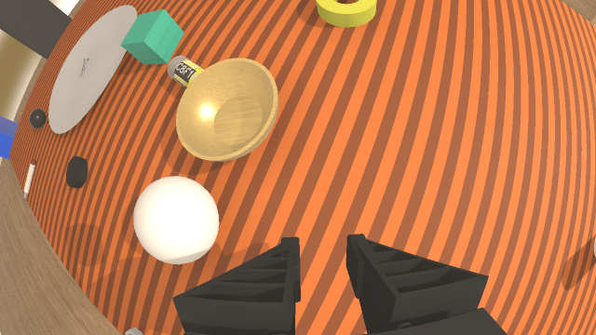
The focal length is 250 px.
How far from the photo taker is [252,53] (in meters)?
0.23

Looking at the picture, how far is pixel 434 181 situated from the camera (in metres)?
0.18

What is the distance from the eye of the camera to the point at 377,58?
20.7 centimetres

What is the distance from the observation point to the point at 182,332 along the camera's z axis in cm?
18.4

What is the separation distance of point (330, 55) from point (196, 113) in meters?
0.13

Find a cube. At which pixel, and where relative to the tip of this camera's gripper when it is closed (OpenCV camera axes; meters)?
(153, 37), offset (-0.172, -0.187, 0.092)

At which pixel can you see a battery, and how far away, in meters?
(183, 70), 0.213 meters

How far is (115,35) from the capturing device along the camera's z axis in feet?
0.98

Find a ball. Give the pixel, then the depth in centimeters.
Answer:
(176, 220), 14.3 centimeters

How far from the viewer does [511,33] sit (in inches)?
7.34

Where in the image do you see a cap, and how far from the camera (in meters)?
[76, 172], 0.235 meters

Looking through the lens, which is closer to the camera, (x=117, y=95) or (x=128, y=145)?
(x=128, y=145)

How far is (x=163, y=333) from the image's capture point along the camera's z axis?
0.19m

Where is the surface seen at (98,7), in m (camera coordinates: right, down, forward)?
(-0.463, -0.370, 0.368)

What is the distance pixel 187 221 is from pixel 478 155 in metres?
0.23

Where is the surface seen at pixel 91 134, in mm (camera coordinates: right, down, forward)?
(-282, -45, 261)

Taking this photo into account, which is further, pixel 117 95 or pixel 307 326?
pixel 117 95

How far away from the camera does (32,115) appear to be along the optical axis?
0.898ft

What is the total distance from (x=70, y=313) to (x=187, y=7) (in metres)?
2.16

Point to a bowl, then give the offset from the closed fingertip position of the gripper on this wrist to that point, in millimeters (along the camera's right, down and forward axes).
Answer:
(227, 110), offset (-77, -96, 91)

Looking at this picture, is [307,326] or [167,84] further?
[167,84]

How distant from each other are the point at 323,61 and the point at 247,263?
187 millimetres

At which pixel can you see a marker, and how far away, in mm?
(29, 178), 281 mm
